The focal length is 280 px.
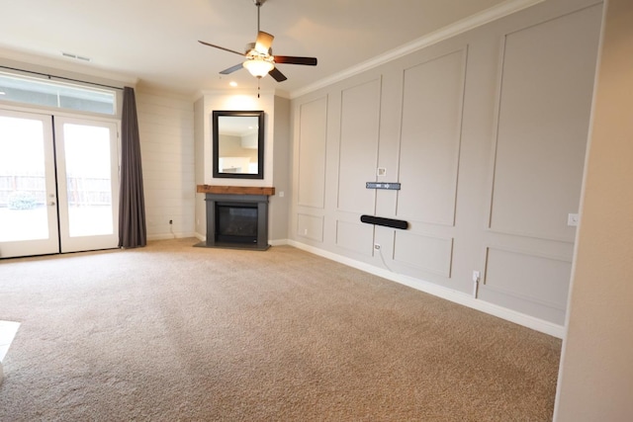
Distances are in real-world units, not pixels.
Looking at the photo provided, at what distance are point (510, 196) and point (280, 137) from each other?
4.08 metres

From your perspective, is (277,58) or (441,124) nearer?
(277,58)

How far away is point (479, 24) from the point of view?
297 cm

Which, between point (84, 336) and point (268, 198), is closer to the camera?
point (84, 336)

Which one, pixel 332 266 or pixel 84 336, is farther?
pixel 332 266

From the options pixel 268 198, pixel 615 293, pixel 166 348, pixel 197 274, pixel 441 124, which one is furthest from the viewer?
pixel 268 198

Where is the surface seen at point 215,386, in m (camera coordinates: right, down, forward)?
(-0.65, 1.13, 1.81)

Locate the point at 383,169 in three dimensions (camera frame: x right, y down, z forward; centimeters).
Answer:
(96, -60, 407)

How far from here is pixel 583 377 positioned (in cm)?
132

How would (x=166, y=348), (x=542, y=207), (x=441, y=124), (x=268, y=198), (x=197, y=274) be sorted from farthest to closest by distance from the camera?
(x=268, y=198)
(x=197, y=274)
(x=441, y=124)
(x=542, y=207)
(x=166, y=348)

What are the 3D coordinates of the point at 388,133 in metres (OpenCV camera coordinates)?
(1.01, -1.09, 3.99)

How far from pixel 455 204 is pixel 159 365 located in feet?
10.6

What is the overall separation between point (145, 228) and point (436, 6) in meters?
5.79

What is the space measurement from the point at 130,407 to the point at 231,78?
4825 mm

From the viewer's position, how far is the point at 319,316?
283 cm

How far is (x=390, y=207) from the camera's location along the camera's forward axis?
4.00 metres

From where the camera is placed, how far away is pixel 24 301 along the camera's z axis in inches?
116

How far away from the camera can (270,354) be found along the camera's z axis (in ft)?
7.14

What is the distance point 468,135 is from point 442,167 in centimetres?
44

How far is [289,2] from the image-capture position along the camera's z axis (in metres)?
2.82

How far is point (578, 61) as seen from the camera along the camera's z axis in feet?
7.91

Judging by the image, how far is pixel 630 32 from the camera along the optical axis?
1.17 m

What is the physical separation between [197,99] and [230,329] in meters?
5.25
